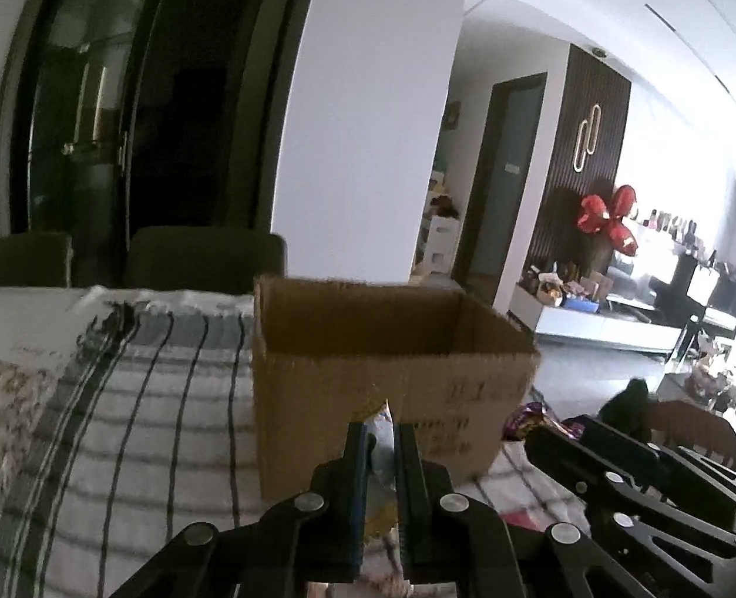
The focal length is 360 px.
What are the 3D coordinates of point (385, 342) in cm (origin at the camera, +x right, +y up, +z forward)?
(1.9, -4.7, 39.3)

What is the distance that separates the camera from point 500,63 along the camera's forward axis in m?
2.77

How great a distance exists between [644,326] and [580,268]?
81.0 centimetres

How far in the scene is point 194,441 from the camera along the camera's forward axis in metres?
0.31

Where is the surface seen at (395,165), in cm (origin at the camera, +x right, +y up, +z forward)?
(10.1, 52.3, 134.1)

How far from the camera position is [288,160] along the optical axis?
4.147 feet

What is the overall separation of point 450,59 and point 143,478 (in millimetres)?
1562

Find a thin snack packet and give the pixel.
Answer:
(382, 448)

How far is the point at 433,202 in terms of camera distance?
3.76 m

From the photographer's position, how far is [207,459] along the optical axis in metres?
0.29

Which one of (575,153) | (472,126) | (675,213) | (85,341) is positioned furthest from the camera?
(472,126)

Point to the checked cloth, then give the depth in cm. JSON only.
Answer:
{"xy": [150, 413], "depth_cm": 33.2}

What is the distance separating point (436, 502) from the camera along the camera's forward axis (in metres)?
0.07

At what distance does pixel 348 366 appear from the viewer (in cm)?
22.3

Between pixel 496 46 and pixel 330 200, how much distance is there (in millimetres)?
2566

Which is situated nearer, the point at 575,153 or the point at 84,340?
the point at 84,340

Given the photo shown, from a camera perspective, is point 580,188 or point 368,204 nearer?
point 368,204

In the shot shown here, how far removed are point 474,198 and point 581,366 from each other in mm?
1902

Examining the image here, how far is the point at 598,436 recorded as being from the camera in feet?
0.45
